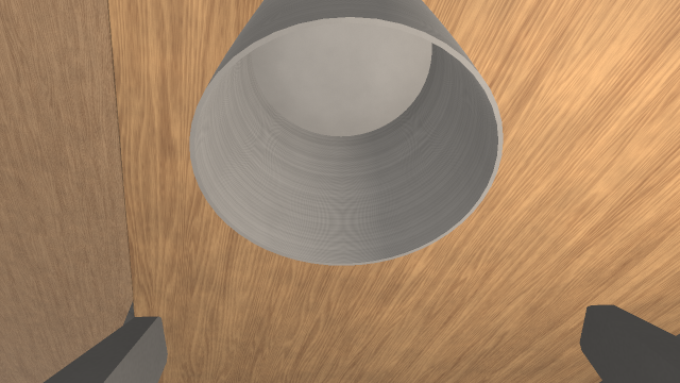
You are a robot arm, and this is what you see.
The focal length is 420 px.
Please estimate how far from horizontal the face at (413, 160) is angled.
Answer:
Around 85°
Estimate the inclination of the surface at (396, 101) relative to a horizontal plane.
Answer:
Around 0°
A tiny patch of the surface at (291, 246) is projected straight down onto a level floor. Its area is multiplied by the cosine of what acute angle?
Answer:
Around 87°
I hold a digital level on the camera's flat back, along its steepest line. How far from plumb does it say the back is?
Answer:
Around 47°
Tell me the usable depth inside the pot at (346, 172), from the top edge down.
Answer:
Around 14.9 cm
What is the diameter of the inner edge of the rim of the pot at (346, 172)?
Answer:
Around 18.2 cm
